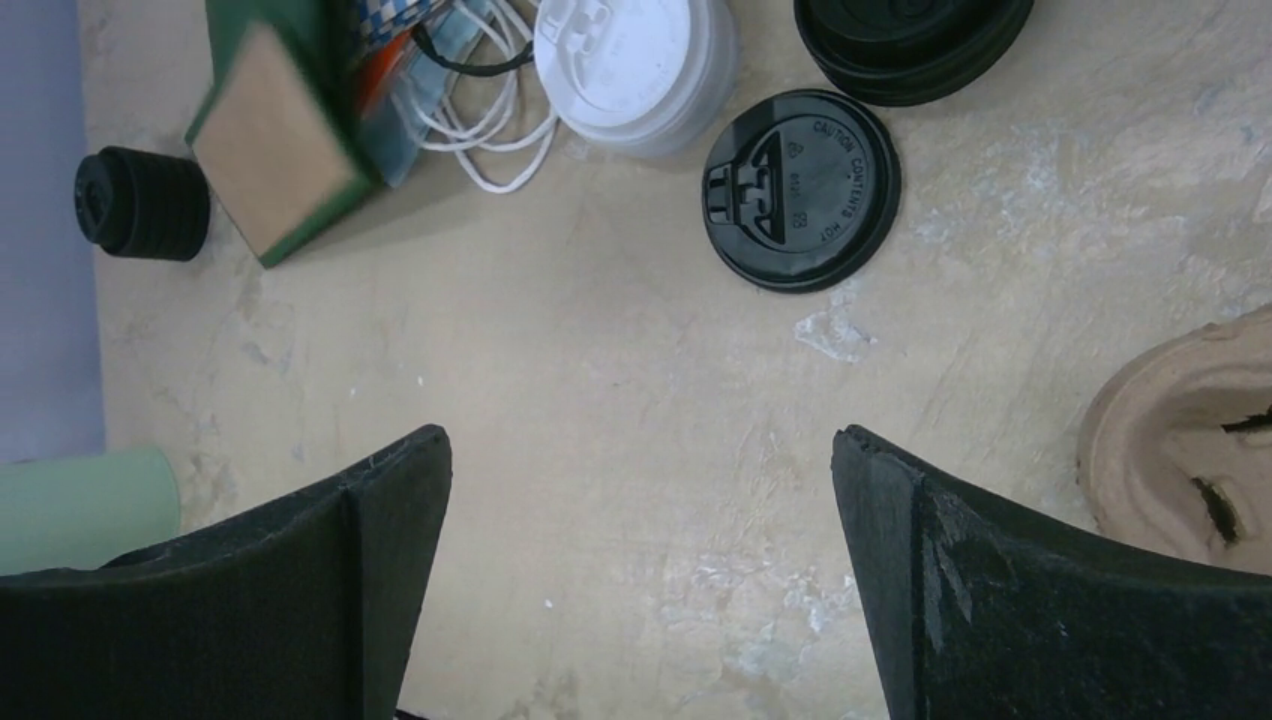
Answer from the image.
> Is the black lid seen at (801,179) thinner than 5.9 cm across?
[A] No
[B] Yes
A
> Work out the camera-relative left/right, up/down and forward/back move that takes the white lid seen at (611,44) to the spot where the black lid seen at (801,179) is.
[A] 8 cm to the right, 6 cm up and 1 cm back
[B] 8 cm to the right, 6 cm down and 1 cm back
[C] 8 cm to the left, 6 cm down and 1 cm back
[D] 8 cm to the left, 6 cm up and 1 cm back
B
